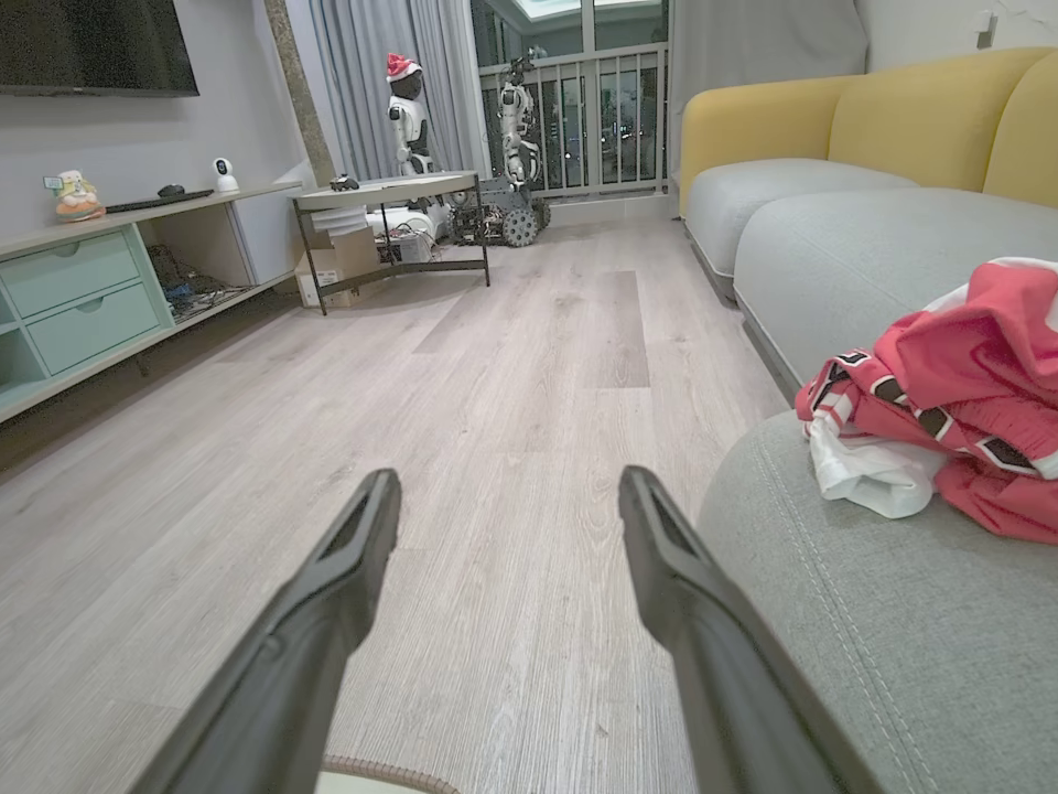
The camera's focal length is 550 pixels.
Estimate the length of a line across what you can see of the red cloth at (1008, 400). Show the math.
Real span ≈ 15.4 cm
Edge pixels: (998, 534), (1020, 259)
Span in the image = √((1020 − 998)² + (534 − 259)²) = 276 px
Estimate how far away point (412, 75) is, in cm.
300.5
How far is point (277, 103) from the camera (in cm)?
306.4
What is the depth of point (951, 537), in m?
0.32
